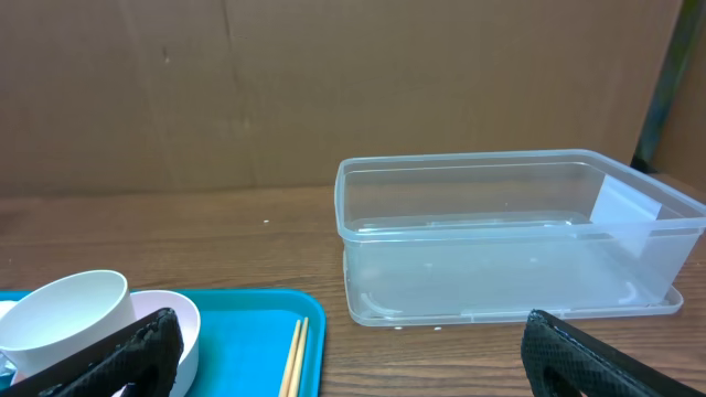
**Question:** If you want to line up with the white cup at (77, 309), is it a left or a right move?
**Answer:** left

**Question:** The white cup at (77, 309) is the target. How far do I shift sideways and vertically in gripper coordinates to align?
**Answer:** Move 19.7 cm left and 10.9 cm down.

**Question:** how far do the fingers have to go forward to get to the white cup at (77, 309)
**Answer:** Looks like 12.5 cm.

